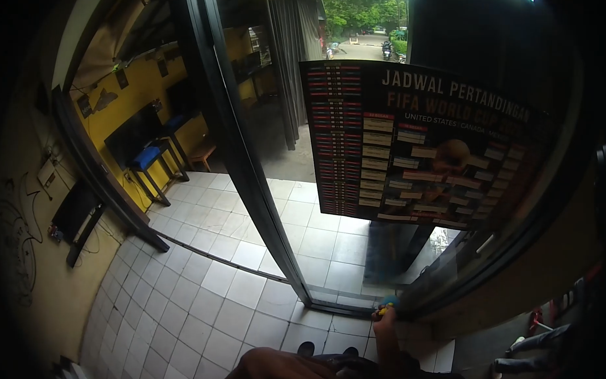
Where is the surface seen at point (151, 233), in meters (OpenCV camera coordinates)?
(-1.813, 0.509, 1.864)

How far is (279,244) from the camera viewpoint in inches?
25.91

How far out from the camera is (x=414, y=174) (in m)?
0.318

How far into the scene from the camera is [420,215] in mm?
386

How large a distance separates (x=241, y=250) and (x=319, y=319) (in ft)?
3.292

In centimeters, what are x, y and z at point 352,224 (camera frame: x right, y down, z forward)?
(50.3, 35.6, 197.4)

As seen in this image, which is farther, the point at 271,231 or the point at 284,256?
the point at 284,256

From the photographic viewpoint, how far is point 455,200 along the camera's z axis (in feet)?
1.069

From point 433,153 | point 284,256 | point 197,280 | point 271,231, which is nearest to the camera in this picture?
point 433,153

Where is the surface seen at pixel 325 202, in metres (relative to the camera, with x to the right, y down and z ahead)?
(0.049, 0.028, 0.446)

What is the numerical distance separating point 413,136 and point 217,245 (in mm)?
2057

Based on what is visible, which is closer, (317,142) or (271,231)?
(317,142)

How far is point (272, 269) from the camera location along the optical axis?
5.546ft

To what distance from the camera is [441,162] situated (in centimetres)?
28.5

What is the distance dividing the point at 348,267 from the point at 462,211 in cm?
141.4

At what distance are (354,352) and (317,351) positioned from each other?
26.2cm

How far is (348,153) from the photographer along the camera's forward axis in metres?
0.336

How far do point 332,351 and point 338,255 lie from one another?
83.1cm

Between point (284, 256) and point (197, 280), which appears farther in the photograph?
point (197, 280)

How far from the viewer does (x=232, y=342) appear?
3.776ft

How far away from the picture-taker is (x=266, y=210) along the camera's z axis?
53.1 cm

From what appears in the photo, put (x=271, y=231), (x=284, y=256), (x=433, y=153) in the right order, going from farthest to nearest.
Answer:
(x=284, y=256)
(x=271, y=231)
(x=433, y=153)

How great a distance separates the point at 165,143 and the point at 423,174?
3.248 m
